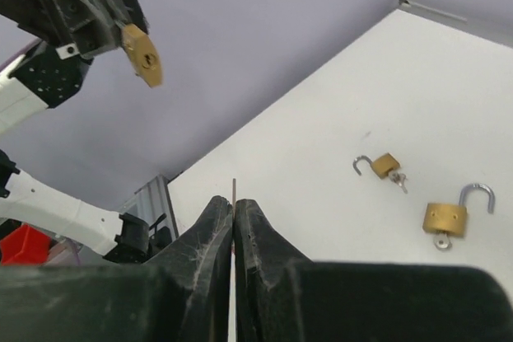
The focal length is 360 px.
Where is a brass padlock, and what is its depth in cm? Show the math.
Location: (384, 165)
Edges: (356, 157), (405, 176)
Apparent size = √((405 - 356)² + (176 - 157)²) = 53 px
True size ≈ 9.0 cm
Distance = focal length × true size / apparent size = 360 × 9.0 / 53 = 61.1 cm
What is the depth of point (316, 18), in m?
0.832
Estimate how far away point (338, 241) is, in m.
0.554
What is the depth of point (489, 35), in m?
0.633
